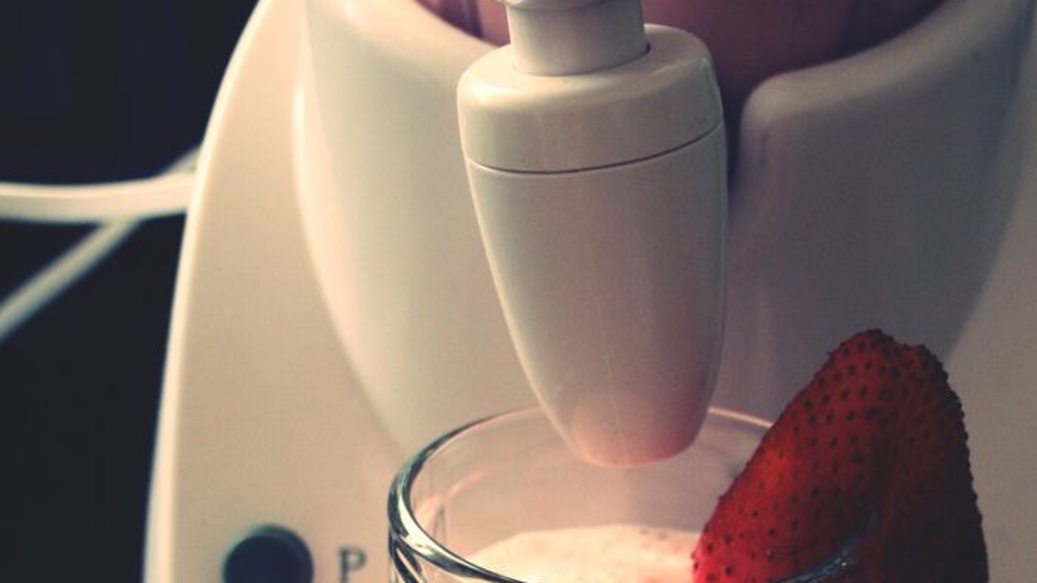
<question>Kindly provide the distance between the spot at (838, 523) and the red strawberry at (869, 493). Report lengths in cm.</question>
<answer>0.6 centimeters.</answer>
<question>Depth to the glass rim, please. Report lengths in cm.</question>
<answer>41.5 centimeters.</answer>
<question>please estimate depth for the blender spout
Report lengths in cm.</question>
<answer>38.9 centimeters.</answer>
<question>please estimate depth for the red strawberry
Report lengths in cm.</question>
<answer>42.2 centimeters.</answer>
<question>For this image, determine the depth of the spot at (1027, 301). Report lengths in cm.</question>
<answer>47.8 centimeters.</answer>
